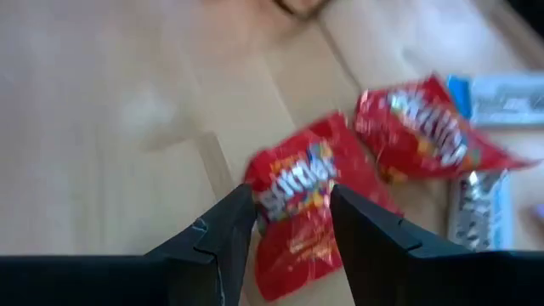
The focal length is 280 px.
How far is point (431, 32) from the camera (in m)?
0.19
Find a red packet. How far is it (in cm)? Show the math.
Position in the image: (295, 170)
Edges: (274, 148), (338, 267)
Span in the image = √((338 − 274)² + (267 − 148)²) = 135 px
Real span ≈ 6.2 cm
Distance from the camera = focal length × real span ÷ span in the image = 280 × 6.2 ÷ 135 = 12.9 cm
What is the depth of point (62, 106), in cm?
15.8
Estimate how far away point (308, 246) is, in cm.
12.1
